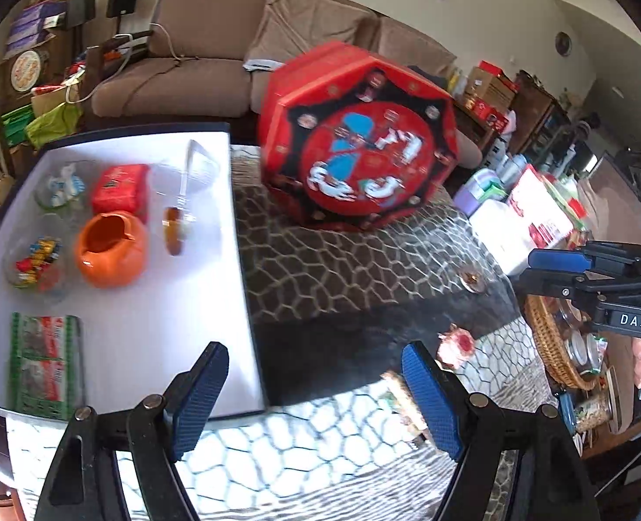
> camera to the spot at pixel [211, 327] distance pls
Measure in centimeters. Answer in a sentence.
The estimated depth of the spot at pixel [211, 327] from the camera is 25.3 centimeters.
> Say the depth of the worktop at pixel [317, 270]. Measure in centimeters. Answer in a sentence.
Along the camera's viewing axis, the worktop at pixel [317, 270] is 34.7 centimeters out.
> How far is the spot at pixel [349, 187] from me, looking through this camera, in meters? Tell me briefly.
The spot at pixel [349, 187] sits 0.338 meters from the camera.
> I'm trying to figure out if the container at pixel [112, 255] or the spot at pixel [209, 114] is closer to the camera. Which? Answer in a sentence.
Of the container at pixel [112, 255] and the spot at pixel [209, 114], nearest the camera position is the container at pixel [112, 255].
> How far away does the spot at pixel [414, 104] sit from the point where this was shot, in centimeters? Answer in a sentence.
The spot at pixel [414, 104] has a depth from the camera of 25.0 centimeters.
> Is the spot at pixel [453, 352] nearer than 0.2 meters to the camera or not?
nope
